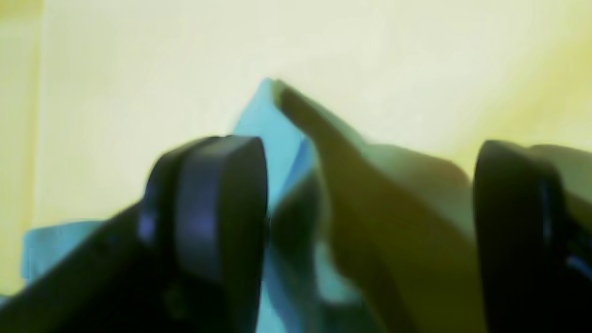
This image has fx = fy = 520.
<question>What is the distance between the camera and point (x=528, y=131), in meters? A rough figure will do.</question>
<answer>0.13 m</answer>
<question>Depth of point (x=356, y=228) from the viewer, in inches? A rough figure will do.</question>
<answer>6 in</answer>
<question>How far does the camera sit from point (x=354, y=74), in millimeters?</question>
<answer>154 mm</answer>
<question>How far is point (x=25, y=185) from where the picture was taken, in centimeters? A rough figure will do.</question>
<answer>23 cm</answer>
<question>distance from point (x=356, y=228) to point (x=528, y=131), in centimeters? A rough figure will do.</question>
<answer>5 cm</answer>
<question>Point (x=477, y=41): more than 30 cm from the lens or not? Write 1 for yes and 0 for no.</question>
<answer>0</answer>
